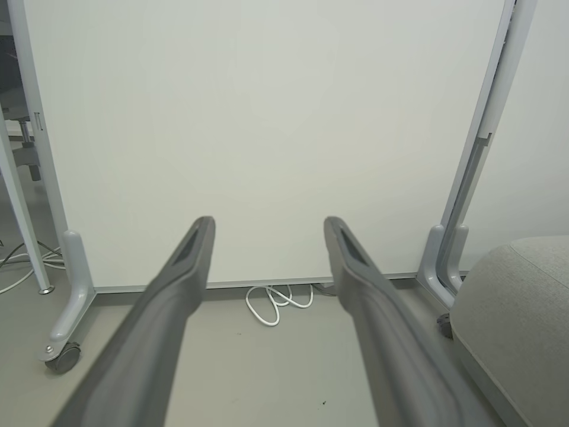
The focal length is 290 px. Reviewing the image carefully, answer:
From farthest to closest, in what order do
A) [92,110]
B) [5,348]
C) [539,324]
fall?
[5,348], [92,110], [539,324]

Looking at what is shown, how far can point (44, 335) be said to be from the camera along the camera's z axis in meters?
0.685

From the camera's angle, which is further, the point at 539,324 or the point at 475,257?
the point at 475,257

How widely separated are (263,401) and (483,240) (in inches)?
30.43

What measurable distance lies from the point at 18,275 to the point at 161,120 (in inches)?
29.32

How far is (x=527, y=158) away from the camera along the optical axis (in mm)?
773

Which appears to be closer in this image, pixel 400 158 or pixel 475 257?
pixel 400 158

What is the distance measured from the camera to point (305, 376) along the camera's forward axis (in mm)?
645

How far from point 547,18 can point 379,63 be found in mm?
407

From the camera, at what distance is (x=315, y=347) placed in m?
0.719

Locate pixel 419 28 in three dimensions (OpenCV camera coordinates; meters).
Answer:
(0.287, -0.391, 0.595)

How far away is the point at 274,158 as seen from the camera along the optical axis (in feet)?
2.190

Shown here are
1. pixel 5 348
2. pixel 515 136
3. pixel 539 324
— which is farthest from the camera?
pixel 515 136

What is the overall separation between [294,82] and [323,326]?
60.9cm

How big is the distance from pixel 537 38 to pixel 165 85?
837 millimetres

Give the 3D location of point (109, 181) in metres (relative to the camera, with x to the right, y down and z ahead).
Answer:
(-0.388, -0.072, 0.629)

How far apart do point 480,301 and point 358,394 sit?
1.024ft

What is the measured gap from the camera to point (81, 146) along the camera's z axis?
1.934 ft

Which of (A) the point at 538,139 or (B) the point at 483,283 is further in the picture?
(A) the point at 538,139

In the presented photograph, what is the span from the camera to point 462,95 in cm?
67.4

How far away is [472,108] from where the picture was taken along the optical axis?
0.693 metres

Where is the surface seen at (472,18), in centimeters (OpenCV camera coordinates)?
(40.6, -42.1, 60.2)

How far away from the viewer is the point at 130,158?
2.018 feet
